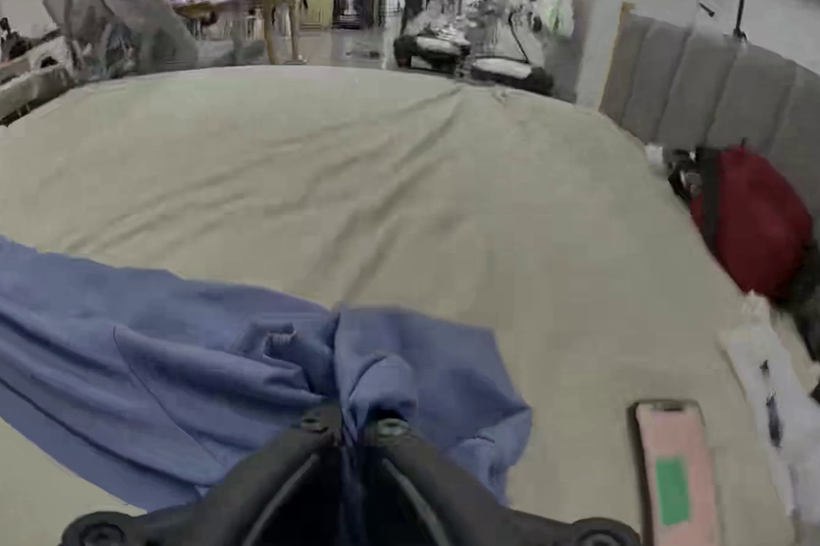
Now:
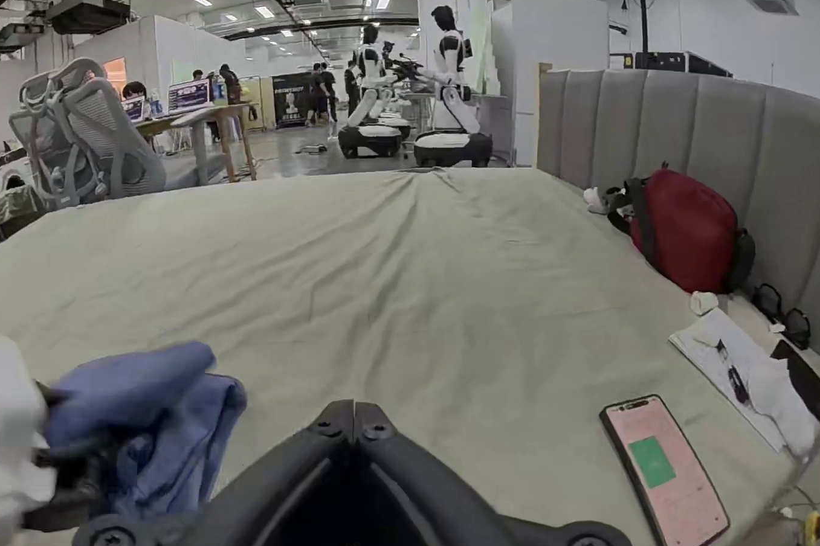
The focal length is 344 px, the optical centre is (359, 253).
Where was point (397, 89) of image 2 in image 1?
[464, 7]
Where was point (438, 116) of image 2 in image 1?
[502, 42]
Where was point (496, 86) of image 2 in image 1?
[569, 26]
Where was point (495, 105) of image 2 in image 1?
[564, 46]
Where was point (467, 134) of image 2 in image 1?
[529, 65]
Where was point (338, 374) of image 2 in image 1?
[318, 273]
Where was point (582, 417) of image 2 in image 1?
[606, 403]
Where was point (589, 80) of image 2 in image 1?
[675, 32]
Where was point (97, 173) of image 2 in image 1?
[127, 49]
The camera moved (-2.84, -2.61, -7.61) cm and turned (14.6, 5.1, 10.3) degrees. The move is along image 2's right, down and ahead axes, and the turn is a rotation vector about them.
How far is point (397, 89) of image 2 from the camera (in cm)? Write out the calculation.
In image 1: (464, 7)
Lens distortion: too large to triangulate
Depth by eye ≈ 367.0 cm
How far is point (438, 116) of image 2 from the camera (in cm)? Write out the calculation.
In image 1: (502, 42)
Lens distortion: too large to triangulate
Depth by eye ≈ 356.9 cm
